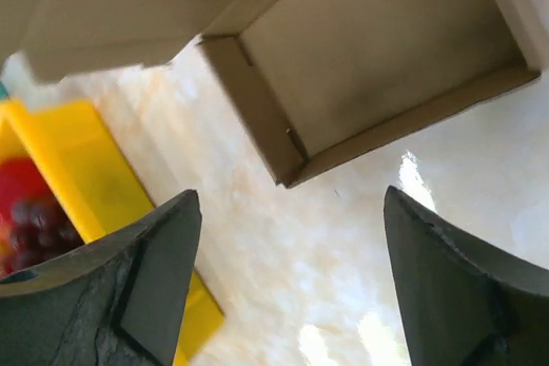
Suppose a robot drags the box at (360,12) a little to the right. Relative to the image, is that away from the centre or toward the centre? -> Away from the centre
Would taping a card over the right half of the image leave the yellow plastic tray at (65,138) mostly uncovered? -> Yes
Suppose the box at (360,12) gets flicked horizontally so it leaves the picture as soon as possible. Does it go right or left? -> Right
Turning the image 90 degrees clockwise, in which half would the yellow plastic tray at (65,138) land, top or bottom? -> Top
